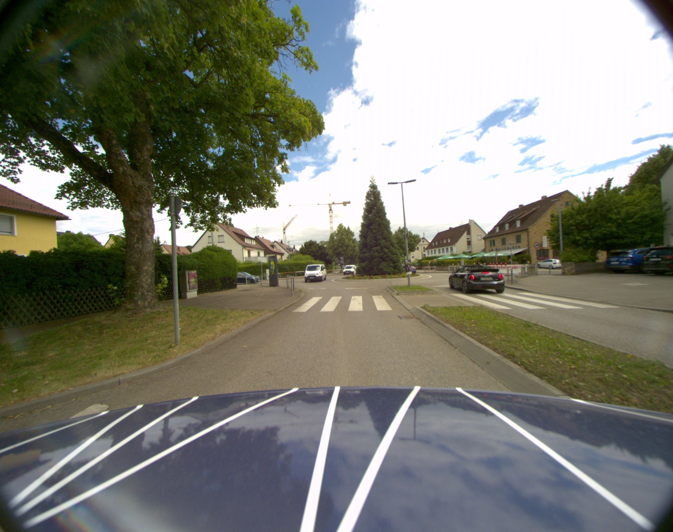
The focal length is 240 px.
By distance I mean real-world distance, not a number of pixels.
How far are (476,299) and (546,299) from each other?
2.54 metres

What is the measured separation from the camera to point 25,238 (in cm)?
1755

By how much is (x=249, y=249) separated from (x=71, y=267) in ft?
126

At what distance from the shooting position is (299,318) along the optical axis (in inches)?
311

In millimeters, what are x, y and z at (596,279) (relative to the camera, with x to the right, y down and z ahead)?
(15717, 640, 14358)

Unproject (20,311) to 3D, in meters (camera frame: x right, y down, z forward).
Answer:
(-8.69, 1.18, 6.47)

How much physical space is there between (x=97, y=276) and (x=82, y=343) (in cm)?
510

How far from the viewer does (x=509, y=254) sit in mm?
40091

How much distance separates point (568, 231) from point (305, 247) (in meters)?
44.5

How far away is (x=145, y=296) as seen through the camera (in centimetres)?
659

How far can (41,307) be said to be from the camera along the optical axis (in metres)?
6.92

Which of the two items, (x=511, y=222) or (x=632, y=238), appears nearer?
(x=632, y=238)

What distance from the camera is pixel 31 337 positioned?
592 cm

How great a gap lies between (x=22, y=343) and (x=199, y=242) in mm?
43628

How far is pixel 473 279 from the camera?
11.2 m

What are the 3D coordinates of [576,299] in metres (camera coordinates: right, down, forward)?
(9.34, 1.20, 9.26)

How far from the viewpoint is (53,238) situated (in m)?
19.3

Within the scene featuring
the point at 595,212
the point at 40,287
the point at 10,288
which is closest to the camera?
the point at 10,288

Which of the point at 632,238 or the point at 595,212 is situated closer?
the point at 632,238

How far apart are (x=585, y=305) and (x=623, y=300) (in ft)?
5.59

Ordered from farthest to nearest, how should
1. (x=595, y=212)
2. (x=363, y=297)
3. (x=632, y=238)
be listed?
(x=595, y=212), (x=632, y=238), (x=363, y=297)

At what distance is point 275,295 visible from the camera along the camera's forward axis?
1365 centimetres

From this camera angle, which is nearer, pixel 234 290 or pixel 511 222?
pixel 234 290
